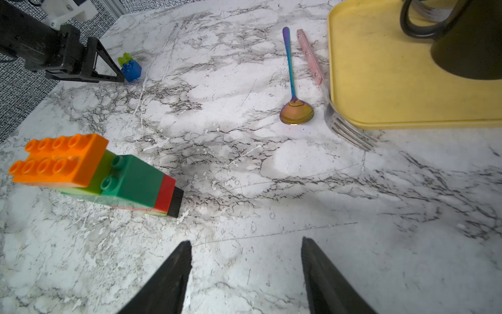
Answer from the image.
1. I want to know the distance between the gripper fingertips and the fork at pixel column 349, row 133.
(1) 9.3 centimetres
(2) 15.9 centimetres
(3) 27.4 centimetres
2
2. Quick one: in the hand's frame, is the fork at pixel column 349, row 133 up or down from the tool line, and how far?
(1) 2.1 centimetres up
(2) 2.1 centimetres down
1
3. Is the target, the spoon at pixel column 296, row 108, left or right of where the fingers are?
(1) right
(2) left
1
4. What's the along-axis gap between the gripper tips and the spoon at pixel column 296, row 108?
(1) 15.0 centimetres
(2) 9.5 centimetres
1
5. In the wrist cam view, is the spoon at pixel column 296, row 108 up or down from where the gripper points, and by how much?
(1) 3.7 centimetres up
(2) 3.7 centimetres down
1
